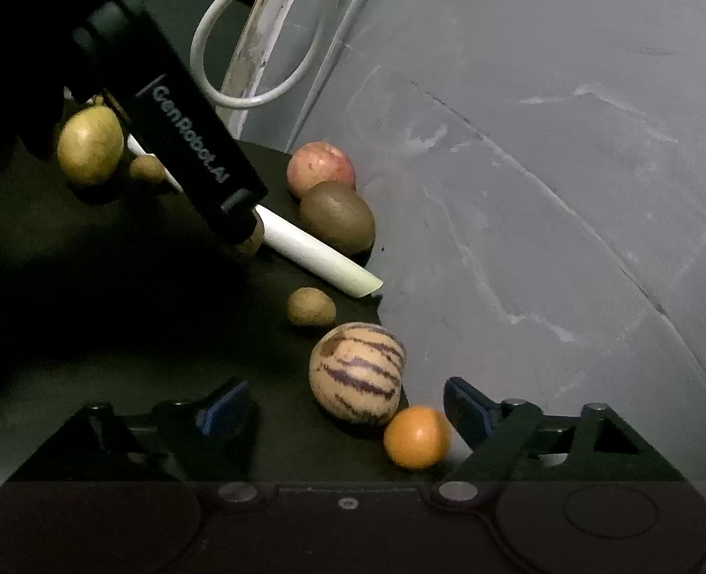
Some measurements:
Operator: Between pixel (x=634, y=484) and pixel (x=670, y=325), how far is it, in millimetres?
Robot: 84 mm
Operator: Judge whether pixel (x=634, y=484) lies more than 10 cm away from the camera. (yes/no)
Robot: No
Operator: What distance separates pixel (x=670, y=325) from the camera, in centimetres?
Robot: 9.8 cm
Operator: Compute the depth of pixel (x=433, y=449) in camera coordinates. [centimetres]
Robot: 16.9 cm
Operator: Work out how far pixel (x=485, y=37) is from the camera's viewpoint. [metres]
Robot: 0.210 m
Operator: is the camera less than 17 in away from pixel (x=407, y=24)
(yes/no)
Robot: Yes
